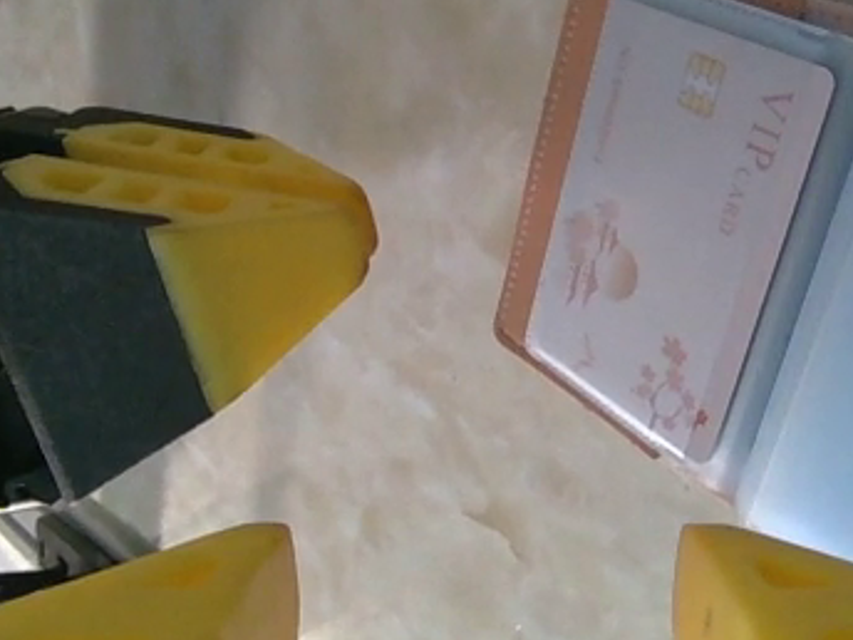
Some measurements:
[request] What's the along-axis gap between the gripper tips and the white VIP card seen at x=698, y=125, in meters? Use a full sentence.
[reply] Measured along the approach axis, the fingertips are short of the white VIP card seen at x=698, y=125 by 0.115m.
[request] sideways + vertical offset from gripper axis to the white VIP card seen at x=698, y=125
Use meters. Use a full sentence.
[reply] You point straight at the white VIP card seen at x=698, y=125 after moving 0.043m right and 0.001m up.
